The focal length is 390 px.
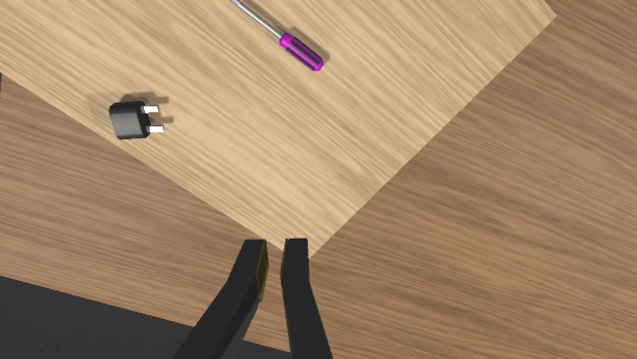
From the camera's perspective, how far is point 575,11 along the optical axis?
38.5 cm

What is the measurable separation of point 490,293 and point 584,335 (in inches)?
7.50

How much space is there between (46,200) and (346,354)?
0.463 meters

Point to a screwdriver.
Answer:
(286, 40)

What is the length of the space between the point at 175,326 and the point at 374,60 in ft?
5.818

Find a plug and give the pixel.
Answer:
(132,119)

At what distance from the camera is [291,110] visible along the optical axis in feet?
1.413

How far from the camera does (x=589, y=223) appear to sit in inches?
19.96

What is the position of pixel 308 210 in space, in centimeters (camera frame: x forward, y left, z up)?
(49.2, 1.2, -3.8)

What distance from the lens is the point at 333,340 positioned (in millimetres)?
604

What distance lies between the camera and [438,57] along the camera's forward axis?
0.404m

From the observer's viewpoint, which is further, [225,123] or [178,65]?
[225,123]

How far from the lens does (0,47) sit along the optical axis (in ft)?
1.308

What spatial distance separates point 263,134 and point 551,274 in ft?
1.450

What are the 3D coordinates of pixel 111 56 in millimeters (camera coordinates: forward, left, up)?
(403, 209, 125)

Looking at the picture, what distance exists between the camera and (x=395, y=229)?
1.668 ft

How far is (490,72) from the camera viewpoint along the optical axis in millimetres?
412
